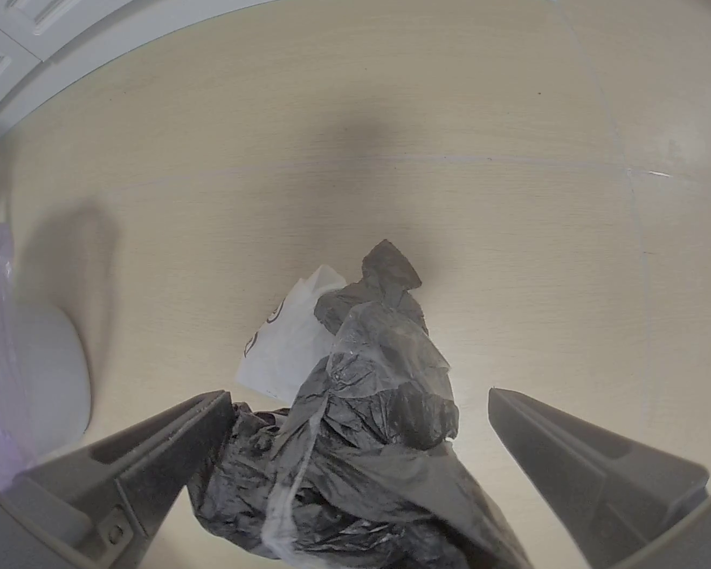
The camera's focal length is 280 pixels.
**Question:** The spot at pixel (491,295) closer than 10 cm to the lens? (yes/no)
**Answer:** no

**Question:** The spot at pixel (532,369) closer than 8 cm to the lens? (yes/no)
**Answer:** no

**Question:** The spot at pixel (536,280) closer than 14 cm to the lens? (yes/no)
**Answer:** no

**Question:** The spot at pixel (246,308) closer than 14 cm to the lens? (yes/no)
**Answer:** no

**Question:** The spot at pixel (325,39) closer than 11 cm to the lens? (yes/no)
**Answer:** no

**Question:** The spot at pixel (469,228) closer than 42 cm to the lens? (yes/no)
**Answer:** yes

